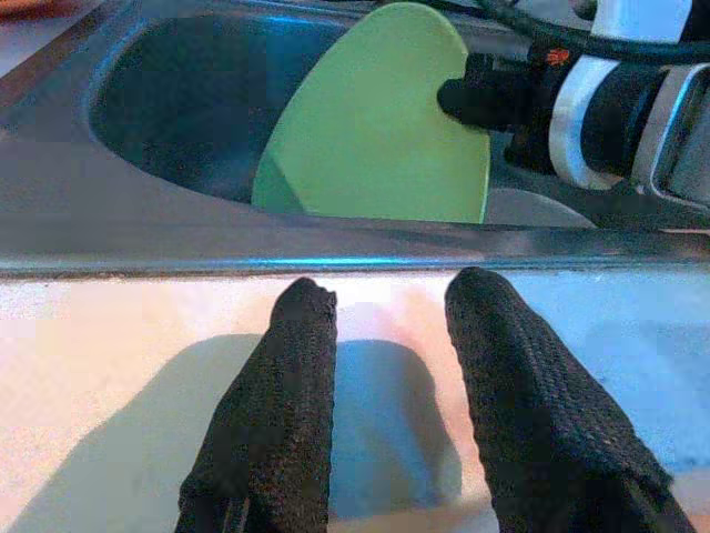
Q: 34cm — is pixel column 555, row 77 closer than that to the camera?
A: yes
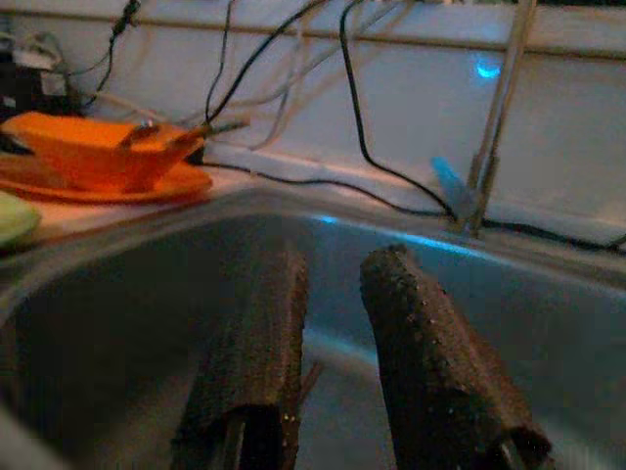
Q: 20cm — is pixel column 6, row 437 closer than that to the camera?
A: yes
